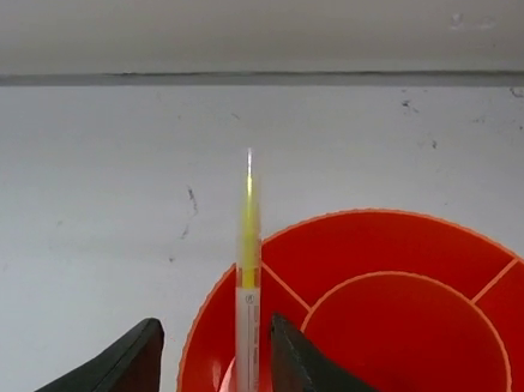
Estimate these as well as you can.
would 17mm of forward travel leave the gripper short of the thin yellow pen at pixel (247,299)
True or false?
true
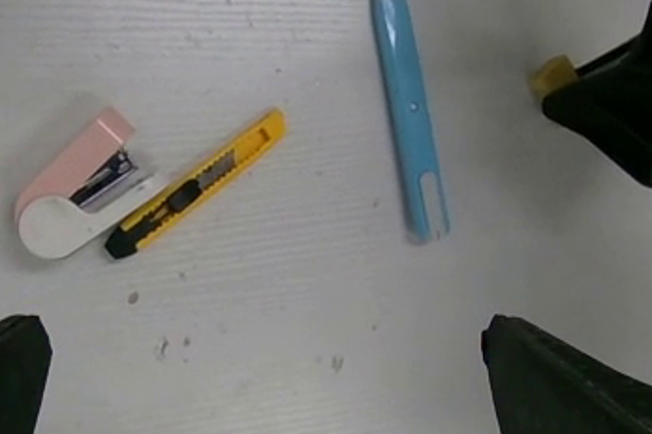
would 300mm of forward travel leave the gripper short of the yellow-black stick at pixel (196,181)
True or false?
false
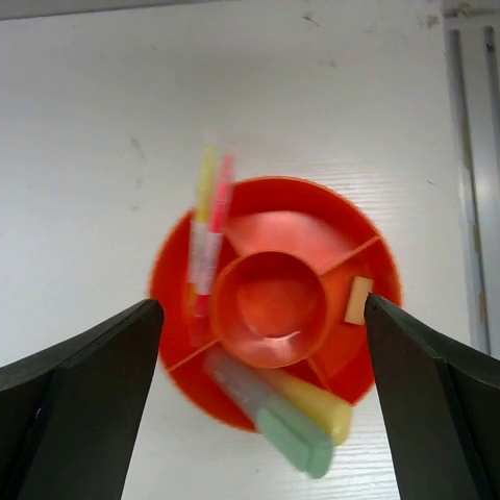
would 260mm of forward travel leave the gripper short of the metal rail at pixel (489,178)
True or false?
false
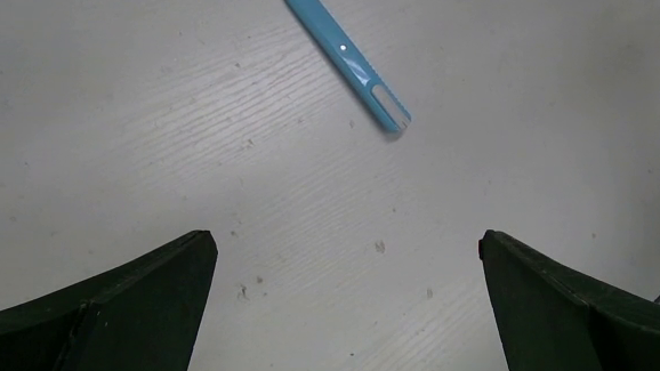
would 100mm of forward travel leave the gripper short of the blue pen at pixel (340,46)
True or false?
true
